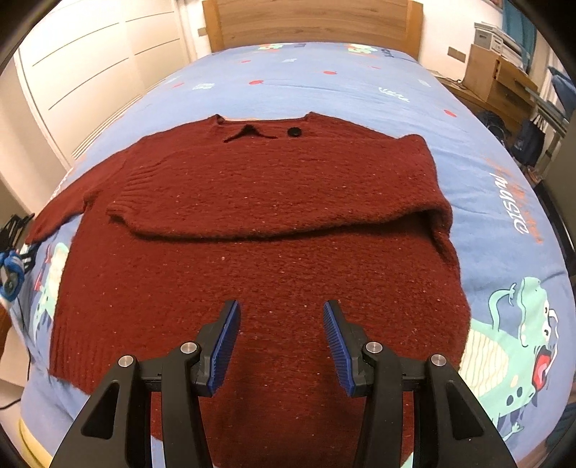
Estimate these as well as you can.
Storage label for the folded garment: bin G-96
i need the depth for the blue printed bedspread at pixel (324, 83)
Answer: 46.3cm.
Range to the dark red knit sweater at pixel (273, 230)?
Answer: 19.5cm.
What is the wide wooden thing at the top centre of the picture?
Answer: It is the headboard of the bed.
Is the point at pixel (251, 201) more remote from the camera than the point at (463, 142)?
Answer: No.
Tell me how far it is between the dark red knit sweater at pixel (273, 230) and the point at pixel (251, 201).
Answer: 4.5cm.
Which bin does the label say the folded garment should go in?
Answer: Bin G-96
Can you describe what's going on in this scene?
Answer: A dark red garment is laid out on a bed with a blue sheet printed with cartoon-like figures, and part of it is folded over. Black gripper fingers reach in from the bottom of the view. A wooden headboard stands at the far end, with pale panelled doors to the left and a wooden cabinet to the right.
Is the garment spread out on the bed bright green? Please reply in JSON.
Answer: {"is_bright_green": false, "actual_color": "dark red"}
